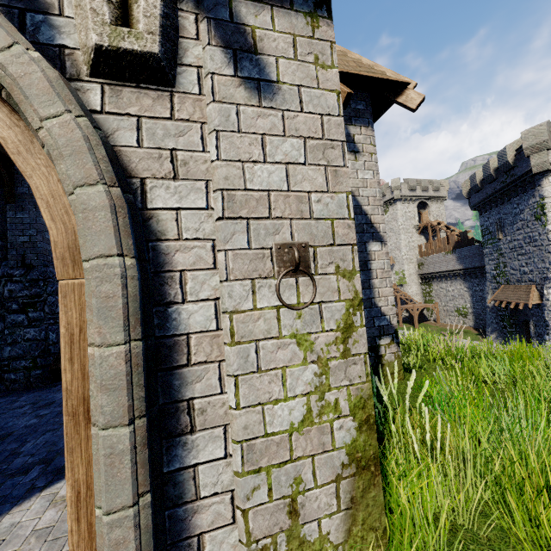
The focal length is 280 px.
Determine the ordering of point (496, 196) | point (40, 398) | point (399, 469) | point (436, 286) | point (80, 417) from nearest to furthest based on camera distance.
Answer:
1. point (80, 417)
2. point (399, 469)
3. point (40, 398)
4. point (496, 196)
5. point (436, 286)

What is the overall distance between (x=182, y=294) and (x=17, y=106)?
4.03ft

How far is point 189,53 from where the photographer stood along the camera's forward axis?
5.71ft

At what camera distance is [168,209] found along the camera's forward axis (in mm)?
1626

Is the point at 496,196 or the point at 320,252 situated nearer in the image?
the point at 320,252

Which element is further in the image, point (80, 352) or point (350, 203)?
point (350, 203)

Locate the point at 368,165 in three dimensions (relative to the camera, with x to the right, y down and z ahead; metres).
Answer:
(1.93, -2.27, 5.70)

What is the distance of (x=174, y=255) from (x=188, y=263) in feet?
0.31

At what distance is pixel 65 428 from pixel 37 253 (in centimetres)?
927

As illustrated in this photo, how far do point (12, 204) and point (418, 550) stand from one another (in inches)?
456

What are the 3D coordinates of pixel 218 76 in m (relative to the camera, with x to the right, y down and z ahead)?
(-0.36, -1.25, 1.73)

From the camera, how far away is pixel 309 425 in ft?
5.63

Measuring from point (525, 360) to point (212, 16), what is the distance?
729 cm

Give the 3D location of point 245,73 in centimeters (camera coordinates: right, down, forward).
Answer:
(-19, -131, 179)

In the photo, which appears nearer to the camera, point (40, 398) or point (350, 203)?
point (350, 203)

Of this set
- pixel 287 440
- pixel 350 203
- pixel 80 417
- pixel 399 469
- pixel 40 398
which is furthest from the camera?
pixel 40 398

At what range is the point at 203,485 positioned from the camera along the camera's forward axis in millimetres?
1557

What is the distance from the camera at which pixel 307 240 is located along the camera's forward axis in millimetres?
1815

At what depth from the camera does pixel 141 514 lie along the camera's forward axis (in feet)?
4.18

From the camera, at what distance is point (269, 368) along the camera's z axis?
1674 mm

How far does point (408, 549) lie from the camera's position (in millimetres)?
1856

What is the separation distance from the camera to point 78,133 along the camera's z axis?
4.21 feet

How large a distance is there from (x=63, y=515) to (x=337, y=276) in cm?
355
